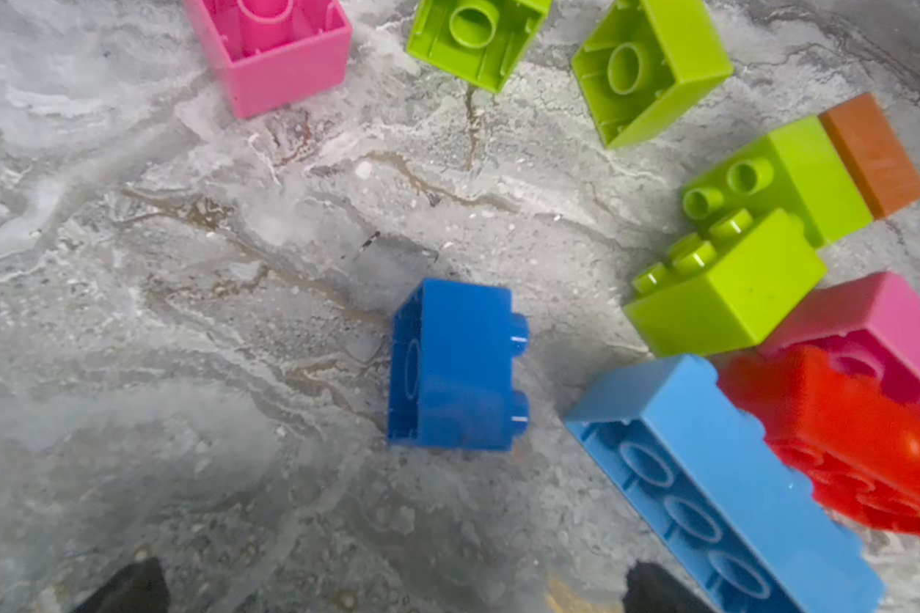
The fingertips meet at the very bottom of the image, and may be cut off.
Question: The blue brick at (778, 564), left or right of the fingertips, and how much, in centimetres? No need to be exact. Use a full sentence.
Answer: To be in line with the blue brick at (778, 564), the fingertips should slide 8 cm to the right.

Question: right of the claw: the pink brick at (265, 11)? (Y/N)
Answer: N.

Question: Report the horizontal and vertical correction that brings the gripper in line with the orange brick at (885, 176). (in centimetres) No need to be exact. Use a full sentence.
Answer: For a straight-on approach to the orange brick at (885, 176), shift the end effector 14 cm to the right and 6 cm up.

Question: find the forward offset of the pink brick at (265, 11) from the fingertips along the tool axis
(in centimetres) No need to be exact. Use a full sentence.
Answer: Projected onto the approach axis, the distance from the fingertips to the pink brick at (265, 11) comes to 8 cm.

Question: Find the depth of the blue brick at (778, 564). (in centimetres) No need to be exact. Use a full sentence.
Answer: The camera sees the blue brick at (778, 564) at a depth of 10 cm.

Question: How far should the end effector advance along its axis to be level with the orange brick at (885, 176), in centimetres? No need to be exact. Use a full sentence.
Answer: The forward distance from the fingertips along the tool axis to the orange brick at (885, 176) is 8 cm.

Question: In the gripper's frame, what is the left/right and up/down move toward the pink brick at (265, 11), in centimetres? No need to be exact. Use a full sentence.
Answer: To center the pink brick at (265, 11) on the tool axis, the gripper moves 3 cm to the left and 10 cm up.

